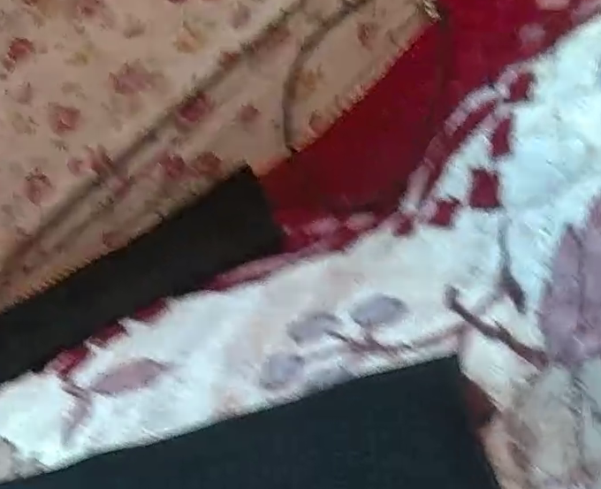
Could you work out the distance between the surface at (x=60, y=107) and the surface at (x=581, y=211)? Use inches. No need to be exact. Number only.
16

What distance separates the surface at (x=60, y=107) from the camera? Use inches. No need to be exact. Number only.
17

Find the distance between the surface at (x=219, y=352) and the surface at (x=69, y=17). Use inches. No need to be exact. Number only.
14

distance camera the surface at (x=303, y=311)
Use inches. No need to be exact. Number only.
11

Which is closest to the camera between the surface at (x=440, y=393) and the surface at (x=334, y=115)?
surface at (x=440, y=393)

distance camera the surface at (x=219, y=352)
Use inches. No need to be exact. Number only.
11

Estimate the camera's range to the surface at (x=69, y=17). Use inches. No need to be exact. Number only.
17

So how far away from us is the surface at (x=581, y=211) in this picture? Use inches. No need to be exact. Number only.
8

